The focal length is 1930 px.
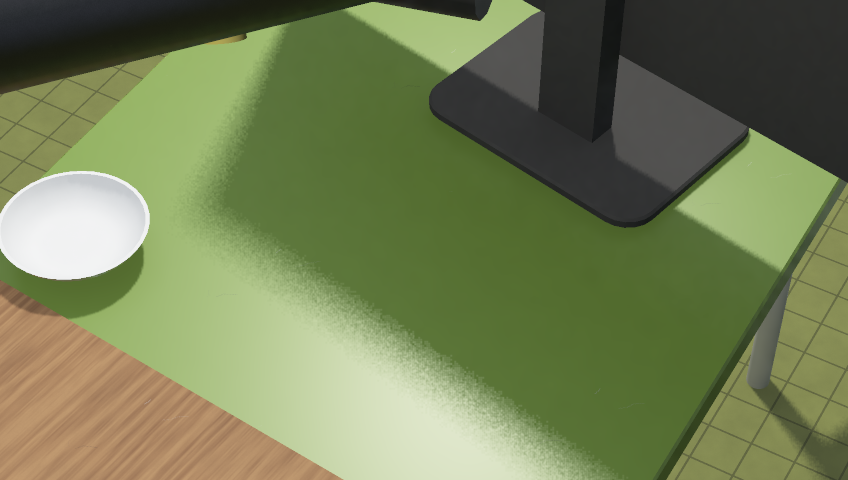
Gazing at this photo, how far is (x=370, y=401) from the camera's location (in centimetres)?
134.7

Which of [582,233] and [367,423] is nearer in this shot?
[367,423]

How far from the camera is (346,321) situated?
4.587ft

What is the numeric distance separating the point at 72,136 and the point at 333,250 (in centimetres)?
127.5

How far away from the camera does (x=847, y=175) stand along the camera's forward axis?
1378mm

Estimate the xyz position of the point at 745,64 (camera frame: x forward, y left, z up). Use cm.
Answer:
(138.8, -23.1, 12.6)

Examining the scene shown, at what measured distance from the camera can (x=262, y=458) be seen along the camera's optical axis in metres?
1.309

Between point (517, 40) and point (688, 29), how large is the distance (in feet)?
0.740

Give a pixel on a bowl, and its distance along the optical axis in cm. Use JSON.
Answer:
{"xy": [73, 225], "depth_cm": 145.8}

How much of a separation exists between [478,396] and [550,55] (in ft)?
0.971

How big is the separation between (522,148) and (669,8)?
6.84 inches

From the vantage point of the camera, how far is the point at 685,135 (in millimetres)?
1524

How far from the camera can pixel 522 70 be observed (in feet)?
5.173

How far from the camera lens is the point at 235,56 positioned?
1.601m

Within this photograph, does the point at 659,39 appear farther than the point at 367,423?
Yes

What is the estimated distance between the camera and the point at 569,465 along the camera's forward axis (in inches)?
51.55

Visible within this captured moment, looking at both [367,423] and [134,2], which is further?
[367,423]

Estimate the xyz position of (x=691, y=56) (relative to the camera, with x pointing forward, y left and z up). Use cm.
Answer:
(142.3, -19.7, 13.5)
